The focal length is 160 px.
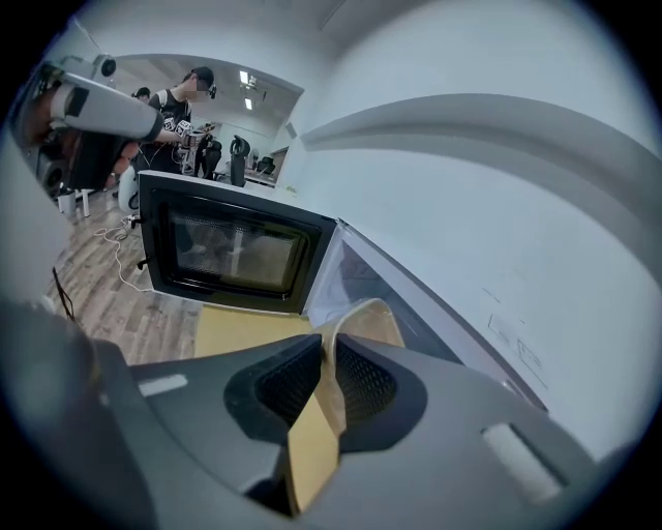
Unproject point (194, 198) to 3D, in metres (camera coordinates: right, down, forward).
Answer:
(-0.202, -0.093, 0.179)

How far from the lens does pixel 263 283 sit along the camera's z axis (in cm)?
30.7

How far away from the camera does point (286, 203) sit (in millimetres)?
229

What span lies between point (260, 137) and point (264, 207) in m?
5.757

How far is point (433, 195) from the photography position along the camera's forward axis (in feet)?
1.610

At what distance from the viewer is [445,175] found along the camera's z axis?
1.487ft

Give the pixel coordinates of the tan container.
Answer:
[367, 316]

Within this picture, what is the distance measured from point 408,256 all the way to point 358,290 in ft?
0.924

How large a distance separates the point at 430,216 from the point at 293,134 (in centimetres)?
240.0

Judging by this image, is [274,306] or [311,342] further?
[274,306]

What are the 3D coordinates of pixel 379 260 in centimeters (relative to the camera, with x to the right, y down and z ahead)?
(6.2, -0.1, 19.6)

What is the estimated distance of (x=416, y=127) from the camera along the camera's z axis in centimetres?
55.5

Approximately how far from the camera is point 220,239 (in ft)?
0.772

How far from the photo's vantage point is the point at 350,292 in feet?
1.319

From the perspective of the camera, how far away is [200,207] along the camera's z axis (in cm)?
19.0

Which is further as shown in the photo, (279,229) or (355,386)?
(279,229)

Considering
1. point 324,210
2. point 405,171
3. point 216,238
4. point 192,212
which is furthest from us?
point 324,210

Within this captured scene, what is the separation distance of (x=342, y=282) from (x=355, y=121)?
108.3 centimetres
